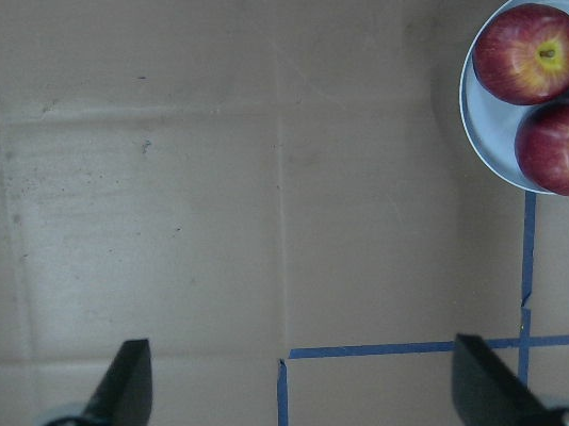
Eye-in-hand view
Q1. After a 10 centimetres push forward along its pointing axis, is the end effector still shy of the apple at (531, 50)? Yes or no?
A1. Yes.

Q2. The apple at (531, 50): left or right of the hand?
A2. Right.

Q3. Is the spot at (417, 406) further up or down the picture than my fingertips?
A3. Down.

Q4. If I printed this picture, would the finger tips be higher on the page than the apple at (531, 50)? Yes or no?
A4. No.

